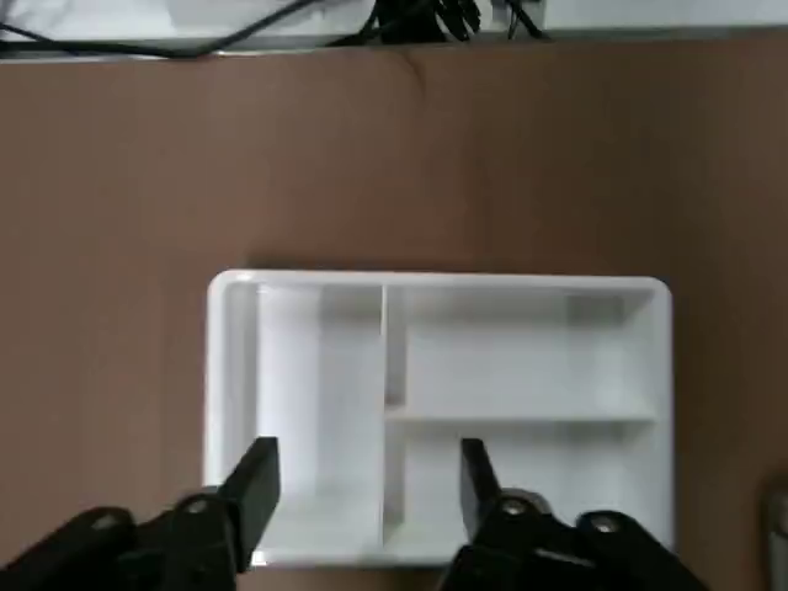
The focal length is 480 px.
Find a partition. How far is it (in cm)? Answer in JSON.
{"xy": [443, 411], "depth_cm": 27.2}
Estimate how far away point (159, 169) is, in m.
0.27
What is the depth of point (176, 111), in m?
0.27
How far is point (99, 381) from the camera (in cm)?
26.8
